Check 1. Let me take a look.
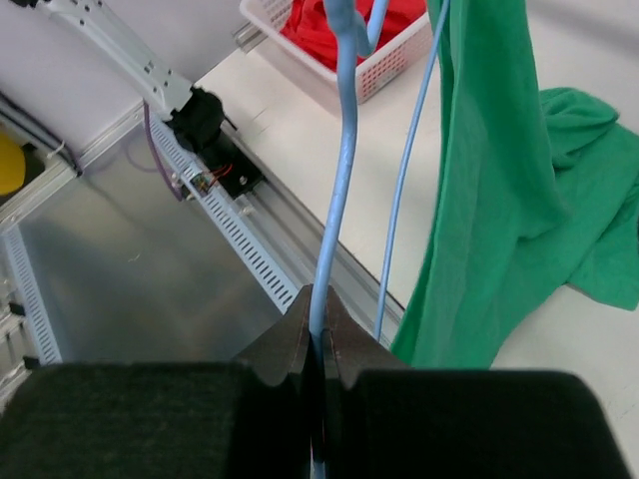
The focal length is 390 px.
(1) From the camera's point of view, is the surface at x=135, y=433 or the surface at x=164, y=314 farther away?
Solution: surface at x=164, y=314
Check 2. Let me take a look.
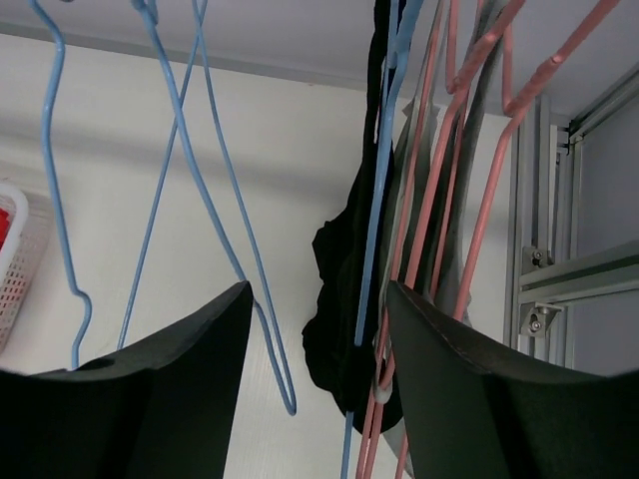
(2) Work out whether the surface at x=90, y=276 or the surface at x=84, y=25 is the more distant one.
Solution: surface at x=84, y=25
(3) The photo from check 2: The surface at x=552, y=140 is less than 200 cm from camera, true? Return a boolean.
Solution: true
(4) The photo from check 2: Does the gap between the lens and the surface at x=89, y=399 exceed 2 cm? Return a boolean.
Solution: true
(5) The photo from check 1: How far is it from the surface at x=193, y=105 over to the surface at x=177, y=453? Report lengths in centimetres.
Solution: 62.8
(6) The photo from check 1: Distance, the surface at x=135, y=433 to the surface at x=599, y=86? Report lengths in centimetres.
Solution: 72.9
